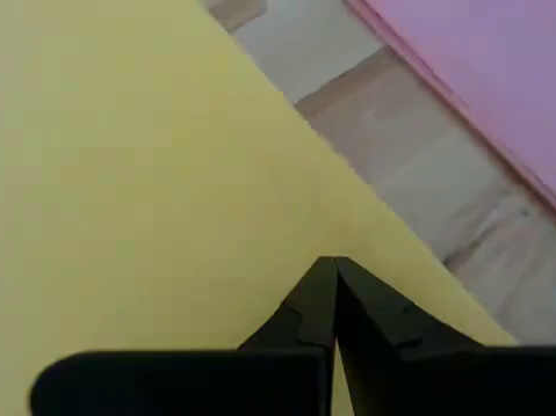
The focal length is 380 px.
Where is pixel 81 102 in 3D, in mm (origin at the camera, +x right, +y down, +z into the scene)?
(-78, -42, 156)

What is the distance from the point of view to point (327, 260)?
0.335 feet

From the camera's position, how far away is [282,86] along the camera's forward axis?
151 millimetres

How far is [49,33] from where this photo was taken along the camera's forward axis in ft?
0.55

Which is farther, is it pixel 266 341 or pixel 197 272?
pixel 197 272

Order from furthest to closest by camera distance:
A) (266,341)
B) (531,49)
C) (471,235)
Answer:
1. (531,49)
2. (471,235)
3. (266,341)

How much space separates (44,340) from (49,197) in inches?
2.04

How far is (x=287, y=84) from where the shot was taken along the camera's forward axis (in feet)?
0.49

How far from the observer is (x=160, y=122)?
0.493 feet

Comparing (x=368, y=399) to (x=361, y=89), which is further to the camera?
(x=361, y=89)

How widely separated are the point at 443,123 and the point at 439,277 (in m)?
0.06

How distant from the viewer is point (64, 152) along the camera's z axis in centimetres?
15.2

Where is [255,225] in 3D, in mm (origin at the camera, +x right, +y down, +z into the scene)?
(-7, 6, 134)

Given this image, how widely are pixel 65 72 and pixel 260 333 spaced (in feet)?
0.49

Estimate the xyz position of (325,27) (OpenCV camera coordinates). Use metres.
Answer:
(0.020, -0.077, 0.158)

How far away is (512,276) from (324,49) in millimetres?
112

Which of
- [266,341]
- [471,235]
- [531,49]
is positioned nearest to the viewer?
[266,341]

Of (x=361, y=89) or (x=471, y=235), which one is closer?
(x=471, y=235)

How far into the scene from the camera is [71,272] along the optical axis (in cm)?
13.9

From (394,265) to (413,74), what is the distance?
0.256ft

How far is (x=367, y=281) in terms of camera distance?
87 mm

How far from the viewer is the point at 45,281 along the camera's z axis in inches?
5.50

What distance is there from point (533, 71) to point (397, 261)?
0.10m
